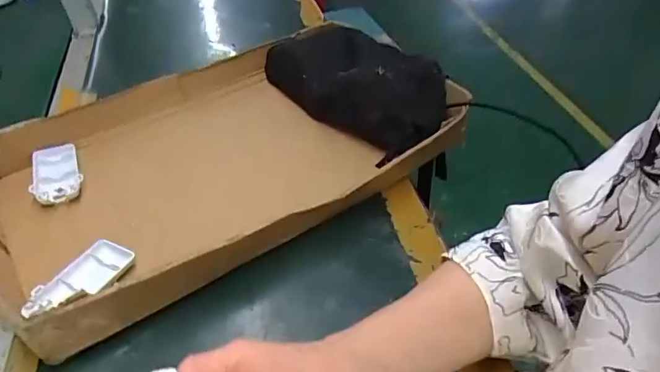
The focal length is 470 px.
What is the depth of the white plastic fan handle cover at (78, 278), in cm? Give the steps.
Opposite edges: (26, 318), (122, 245)
Real span ≈ 10.9 cm
Span in the image = √((122 - 26)² + (318 - 245)²) = 121 px
Distance from the camera = focal length × real span / span in the image = 470 × 10.9 / 121 = 42.3 cm
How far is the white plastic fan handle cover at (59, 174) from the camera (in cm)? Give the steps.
Opposite edges: (56, 146), (56, 204)
Real span ≈ 6.6 cm
Span in the image = 204 - 146 = 58 px
Distance from the camera = focal length × real span / span in the image = 470 × 6.6 / 58 = 53.5 cm
